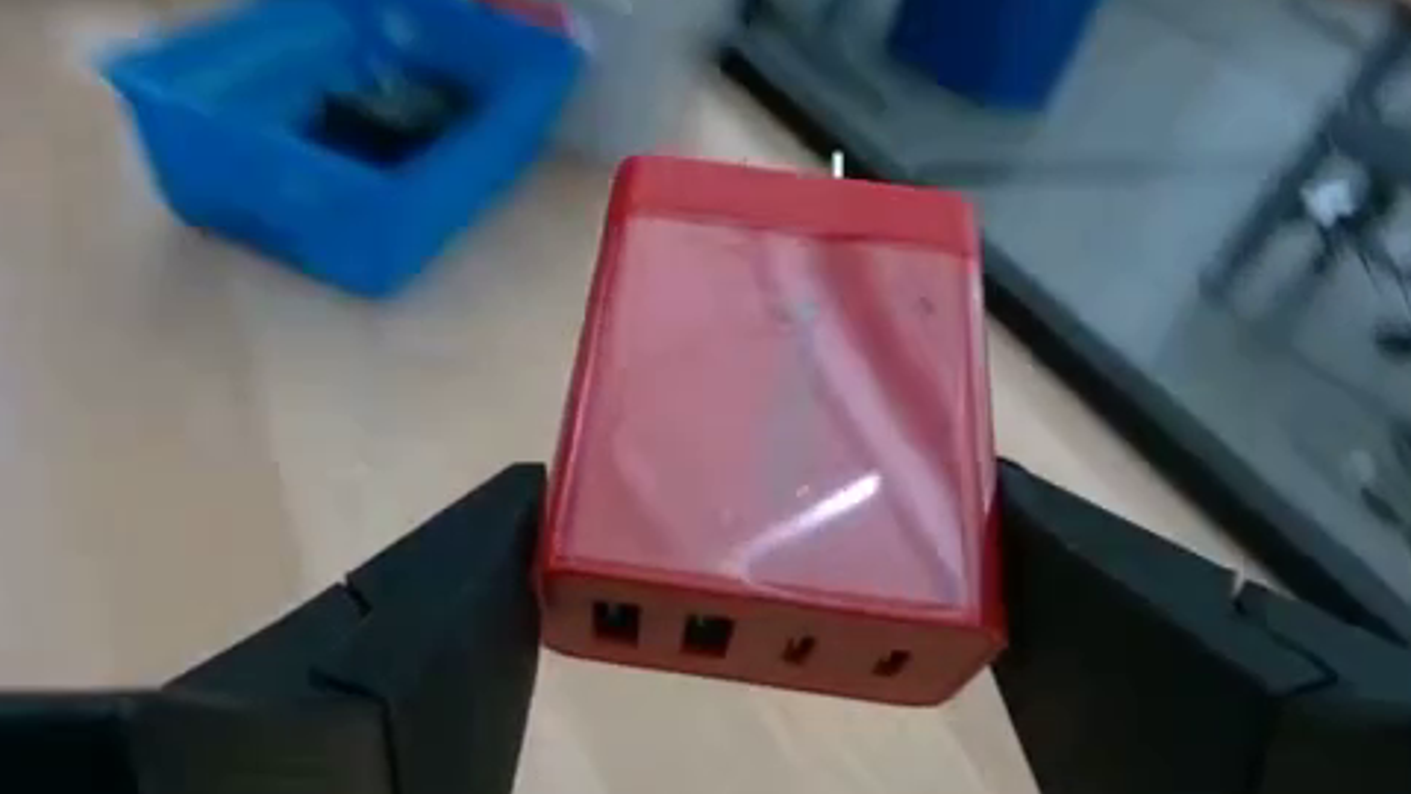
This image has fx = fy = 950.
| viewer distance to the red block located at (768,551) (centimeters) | 8.9 |
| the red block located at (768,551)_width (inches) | 1.7 |
